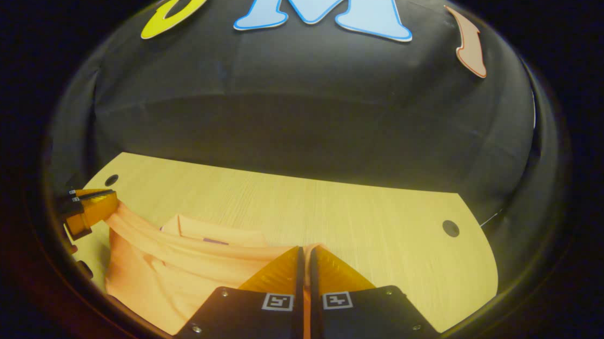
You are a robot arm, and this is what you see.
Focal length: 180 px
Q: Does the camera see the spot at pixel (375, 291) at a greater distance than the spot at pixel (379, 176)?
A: No.
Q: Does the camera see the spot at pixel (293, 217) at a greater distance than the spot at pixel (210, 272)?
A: Yes.
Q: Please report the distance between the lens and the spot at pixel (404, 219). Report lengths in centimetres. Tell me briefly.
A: Approximately 27.5 centimetres.
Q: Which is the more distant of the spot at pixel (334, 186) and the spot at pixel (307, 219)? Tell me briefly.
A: The spot at pixel (334, 186), by depth.
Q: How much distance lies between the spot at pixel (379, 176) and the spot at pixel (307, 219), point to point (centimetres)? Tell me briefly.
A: Roughly 20.2 centimetres.
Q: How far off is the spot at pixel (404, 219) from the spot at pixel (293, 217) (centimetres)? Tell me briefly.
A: Best guess: 20.8 centimetres.
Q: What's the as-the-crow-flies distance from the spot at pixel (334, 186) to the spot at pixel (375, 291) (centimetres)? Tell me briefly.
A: Looks like 29.8 centimetres.
